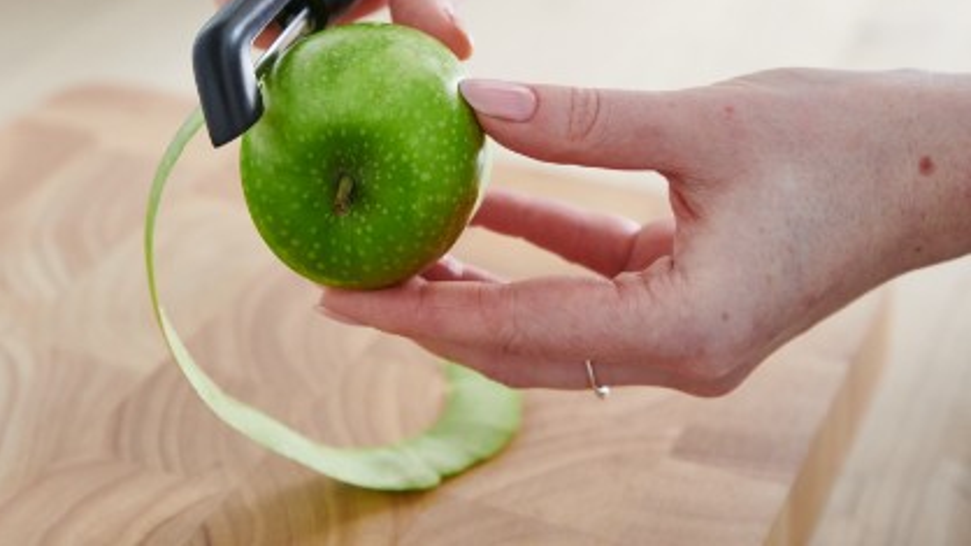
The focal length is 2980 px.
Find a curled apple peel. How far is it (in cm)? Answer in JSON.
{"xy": [363, 468], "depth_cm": 85.3}
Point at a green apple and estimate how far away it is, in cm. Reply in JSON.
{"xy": [363, 156], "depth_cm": 77.6}
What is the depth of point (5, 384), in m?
0.90
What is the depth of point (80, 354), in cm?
92.1
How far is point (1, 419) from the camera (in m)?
0.88
